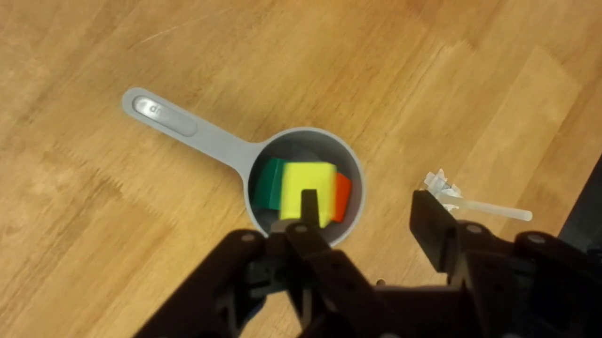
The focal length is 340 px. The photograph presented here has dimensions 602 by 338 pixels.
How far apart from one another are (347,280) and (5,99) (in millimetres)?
271

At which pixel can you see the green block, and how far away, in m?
(267, 185), 0.252 m

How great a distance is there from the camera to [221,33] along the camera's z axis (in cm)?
27.6

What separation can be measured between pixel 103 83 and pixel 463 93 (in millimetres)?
317

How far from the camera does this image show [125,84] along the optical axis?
10.12 inches

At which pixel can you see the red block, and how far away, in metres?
[342, 197], 0.254 metres

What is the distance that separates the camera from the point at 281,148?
0.900ft

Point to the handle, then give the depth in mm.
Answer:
[207, 137], 217 mm

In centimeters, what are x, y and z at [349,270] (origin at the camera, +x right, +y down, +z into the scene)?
(1.3, 2.7, 9.4)

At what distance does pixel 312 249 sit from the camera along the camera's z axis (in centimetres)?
10.8

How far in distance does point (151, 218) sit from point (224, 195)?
57 millimetres

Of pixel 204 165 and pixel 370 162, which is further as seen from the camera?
pixel 370 162

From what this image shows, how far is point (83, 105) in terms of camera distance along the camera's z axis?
0.818ft

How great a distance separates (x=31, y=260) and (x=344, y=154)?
232 millimetres

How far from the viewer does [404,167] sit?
0.322m

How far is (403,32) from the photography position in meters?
0.322

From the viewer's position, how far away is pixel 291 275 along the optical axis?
119 millimetres

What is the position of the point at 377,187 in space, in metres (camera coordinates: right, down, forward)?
(0.068, 0.015, 0.315)

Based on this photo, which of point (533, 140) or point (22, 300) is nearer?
point (22, 300)
